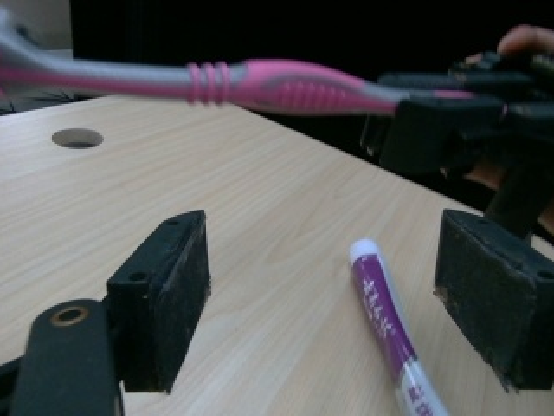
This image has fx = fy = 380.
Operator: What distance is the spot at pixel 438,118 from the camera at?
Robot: 109 mm
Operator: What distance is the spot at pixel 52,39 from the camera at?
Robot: 1506 mm
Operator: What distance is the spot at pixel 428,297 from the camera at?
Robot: 319 mm
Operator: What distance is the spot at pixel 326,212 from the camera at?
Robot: 393 mm
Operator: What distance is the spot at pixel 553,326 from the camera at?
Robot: 59 mm
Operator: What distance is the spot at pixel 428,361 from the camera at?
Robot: 265 mm
